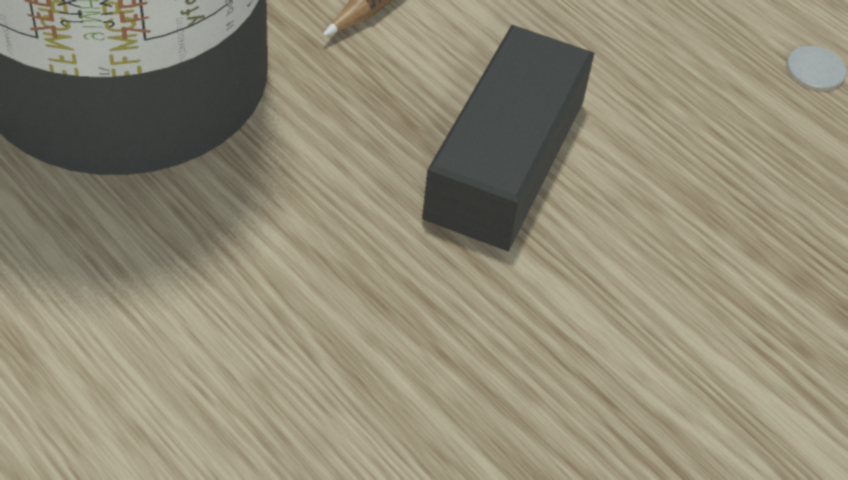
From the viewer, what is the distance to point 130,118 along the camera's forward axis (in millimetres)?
382

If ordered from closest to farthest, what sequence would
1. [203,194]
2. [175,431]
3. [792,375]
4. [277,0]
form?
1. [175,431]
2. [792,375]
3. [203,194]
4. [277,0]

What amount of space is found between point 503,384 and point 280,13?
15.4 cm

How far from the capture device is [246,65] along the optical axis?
1.308ft

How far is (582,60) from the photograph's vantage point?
1.336 feet

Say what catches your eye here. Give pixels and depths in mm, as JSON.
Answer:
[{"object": "block", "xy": [507, 137], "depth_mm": 386}]

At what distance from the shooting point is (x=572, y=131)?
0.423m

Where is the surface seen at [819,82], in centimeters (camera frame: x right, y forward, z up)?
(12.6, 44.1, 5.0)

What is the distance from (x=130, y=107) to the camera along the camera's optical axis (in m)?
0.378

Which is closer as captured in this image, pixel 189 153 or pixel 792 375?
pixel 792 375

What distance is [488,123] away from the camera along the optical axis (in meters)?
0.389

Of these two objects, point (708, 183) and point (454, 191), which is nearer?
point (454, 191)

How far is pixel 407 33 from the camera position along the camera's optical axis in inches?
17.49

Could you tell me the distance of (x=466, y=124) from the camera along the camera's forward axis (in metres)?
0.388

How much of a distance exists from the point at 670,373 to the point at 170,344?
5.24 inches

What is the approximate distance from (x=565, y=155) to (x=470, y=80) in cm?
4.1

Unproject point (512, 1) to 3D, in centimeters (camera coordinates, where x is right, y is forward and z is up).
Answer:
(2.9, 45.8, 7.9)

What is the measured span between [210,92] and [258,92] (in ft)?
0.096
